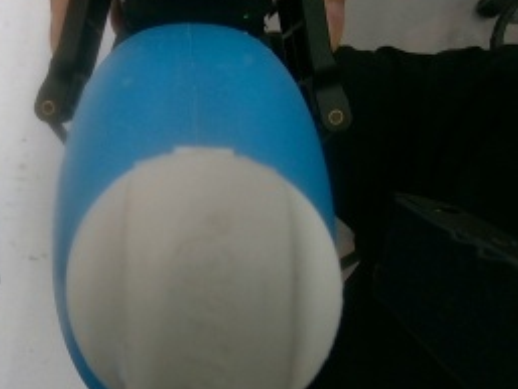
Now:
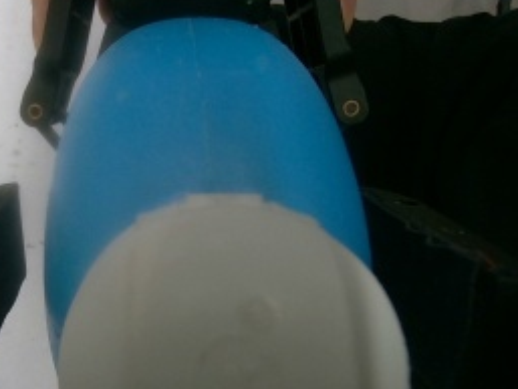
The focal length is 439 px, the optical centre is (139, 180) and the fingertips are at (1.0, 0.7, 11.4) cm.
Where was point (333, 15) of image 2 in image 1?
[320, 32]
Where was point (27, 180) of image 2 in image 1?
[31, 194]
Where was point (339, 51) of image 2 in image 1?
[325, 65]
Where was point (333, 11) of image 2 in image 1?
[320, 28]
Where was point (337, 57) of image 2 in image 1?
[323, 70]
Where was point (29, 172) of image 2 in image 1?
[34, 186]
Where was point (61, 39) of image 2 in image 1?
[76, 43]
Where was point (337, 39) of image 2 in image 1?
[324, 54]
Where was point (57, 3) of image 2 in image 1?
[74, 11]
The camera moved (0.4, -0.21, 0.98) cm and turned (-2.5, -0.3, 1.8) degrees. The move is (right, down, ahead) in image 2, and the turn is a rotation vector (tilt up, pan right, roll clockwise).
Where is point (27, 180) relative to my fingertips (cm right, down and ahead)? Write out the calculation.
Match in image 1: (31, 194)
Lens distortion: small
Corrected for the turn = (31, 194) rotated by (2.5, 0.3, -1.8) degrees = (34, 178)
Parallax in x = 34 - 27 = 7 px, too small to triangulate
Estimated depth ≈ 35.8 cm
Right of the camera = (x - centre x) × depth / focal length = (27 - 139) × 35.8 / 439 = -9.1 cm
Down from the camera = (y - centre y) × depth / focal length = (180 - 180) × 35.8 / 439 = 0.0 cm
Offset = (right, down, depth) - fingertips = (-9.1, 0.0, 35.8) - (1.0, 0.7, 11.4) = (-10.1, -0.7, 24.4) cm
Would closing now pinch that exact spot? no
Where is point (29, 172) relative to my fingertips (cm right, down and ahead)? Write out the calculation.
Match in image 1: (34, 186)
Lens distortion: small
Corrected for the turn = (34, 186) rotated by (2.5, 0.3, -1.8) degrees = (36, 170)
Parallax in x = 36 - 29 = 7 px, too small to triangulate
Estimated depth ≈ 35.8 cm
Right of the camera = (x - centre x) × depth / focal length = (29 - 139) × 35.8 / 439 = -9.0 cm
Down from the camera = (y - centre y) × depth / focal length = (172 - 180) × 35.8 / 439 = -0.7 cm
Offset = (right, down, depth) - fingertips = (-9.0, -0.7, 35.8) - (1.0, 0.7, 11.4) = (-10.0, -1.4, 24.4) cm
Would closing now pinch that exact spot? no
